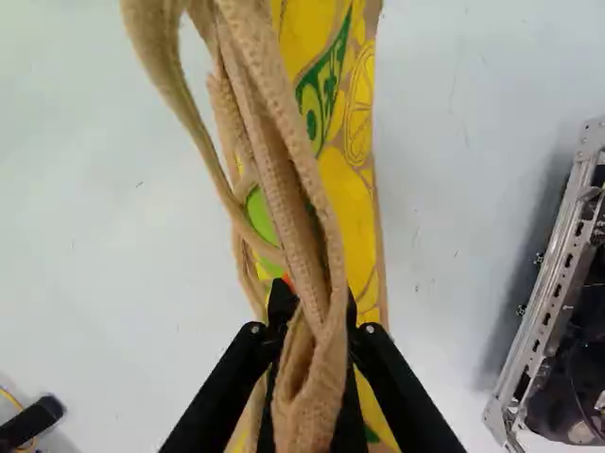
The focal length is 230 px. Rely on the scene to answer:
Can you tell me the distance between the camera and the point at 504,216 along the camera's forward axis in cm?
40.8

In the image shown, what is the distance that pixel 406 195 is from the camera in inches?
16.15

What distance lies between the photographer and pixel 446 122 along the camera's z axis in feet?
1.26

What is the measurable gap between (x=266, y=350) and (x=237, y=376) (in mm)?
20

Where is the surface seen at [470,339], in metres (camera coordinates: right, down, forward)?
(0.323, 0.212, 0.454)

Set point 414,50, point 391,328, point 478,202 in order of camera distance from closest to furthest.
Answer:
point 414,50 < point 478,202 < point 391,328

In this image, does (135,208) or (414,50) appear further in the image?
(135,208)

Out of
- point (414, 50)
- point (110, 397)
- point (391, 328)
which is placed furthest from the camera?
point (110, 397)

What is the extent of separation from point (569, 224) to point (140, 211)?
0.73 m

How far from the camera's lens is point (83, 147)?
40.9 centimetres

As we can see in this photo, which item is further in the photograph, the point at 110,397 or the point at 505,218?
the point at 110,397

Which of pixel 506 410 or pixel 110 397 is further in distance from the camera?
pixel 110 397

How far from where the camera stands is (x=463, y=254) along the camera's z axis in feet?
1.39

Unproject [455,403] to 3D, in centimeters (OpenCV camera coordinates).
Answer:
(31.2, 36.6, 48.1)

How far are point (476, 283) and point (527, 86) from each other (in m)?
0.35

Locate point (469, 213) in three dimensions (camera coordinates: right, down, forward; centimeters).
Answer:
(28.9, -3.9, 41.1)

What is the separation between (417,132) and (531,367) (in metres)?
0.45

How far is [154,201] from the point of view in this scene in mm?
423

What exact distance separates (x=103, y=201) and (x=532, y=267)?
2.729 ft

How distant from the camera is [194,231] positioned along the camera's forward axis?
43.1cm

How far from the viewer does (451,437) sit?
0.08 meters

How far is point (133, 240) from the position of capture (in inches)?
17.26

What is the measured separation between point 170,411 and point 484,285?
2.401 feet
